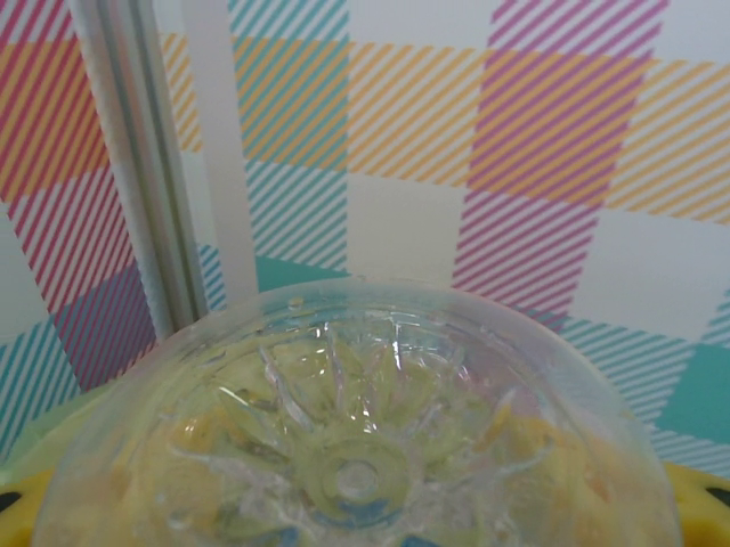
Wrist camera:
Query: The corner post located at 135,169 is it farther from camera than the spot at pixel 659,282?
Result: Yes
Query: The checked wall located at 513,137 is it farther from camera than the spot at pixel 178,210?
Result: No
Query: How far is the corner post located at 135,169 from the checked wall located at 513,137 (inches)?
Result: 11.1 inches
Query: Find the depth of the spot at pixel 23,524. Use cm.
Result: 5.5 centimetres
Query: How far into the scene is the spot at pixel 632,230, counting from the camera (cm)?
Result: 28.8 centimetres
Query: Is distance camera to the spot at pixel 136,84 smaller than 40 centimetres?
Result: Yes
